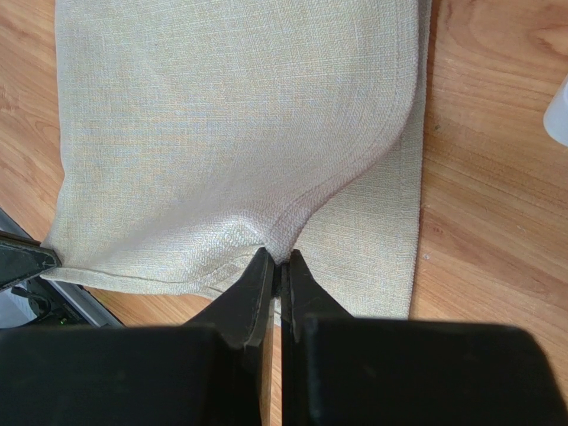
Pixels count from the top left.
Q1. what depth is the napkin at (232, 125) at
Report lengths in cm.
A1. 22.6cm

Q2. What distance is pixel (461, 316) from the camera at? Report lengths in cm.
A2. 19.5cm

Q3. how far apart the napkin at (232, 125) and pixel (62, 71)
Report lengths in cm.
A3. 17.5cm

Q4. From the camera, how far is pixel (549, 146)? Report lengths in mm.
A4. 152mm

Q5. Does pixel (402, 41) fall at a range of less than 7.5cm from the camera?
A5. No

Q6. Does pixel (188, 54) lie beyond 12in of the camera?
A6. No

